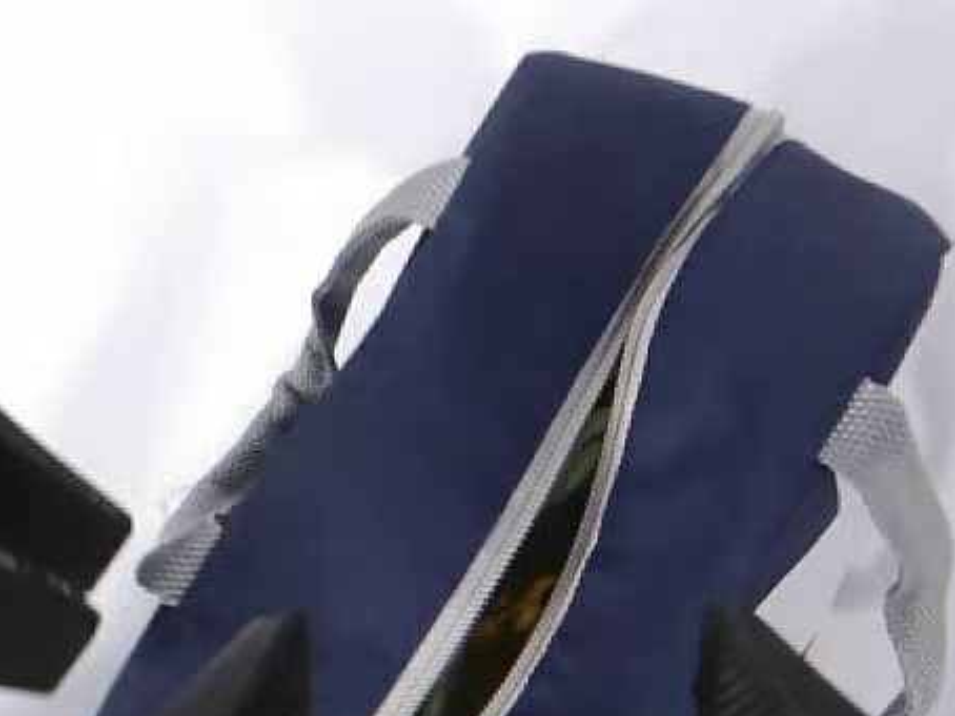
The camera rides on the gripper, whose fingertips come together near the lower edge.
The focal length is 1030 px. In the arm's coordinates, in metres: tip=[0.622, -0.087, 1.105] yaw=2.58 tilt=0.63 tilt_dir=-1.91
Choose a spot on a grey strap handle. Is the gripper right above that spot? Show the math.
Grey strap handle: pixel (179, 569)
Going straight down, the gripper lands at: (564, 671)
Error right in the picture ~ -0.090 m
Error up in the picture ~ 0.024 m
Picture right, in the arm's axes = (cos(yaw), sin(yaw)) = (cos(2.58), sin(2.58)) = (-0.846, 0.533)
Picture up, in the arm's axes = (-sin(yaw), cos(yaw)) = (-0.533, -0.846)
Move = error right * picture right + error up * picture up = -0.090 * (-0.846, 0.533) + 0.024 * (-0.533, -0.846) = (0.063, -0.068) m
New position = tip + move = (0.622, -0.087) + (0.063, -0.068) = (0.685, -0.155) m
Length of the move = sqrt(0.063**2 + (-0.068)**2) = 0.093 m
Lined up (within 0.02 m)? 0.093 >= 0.02, so no
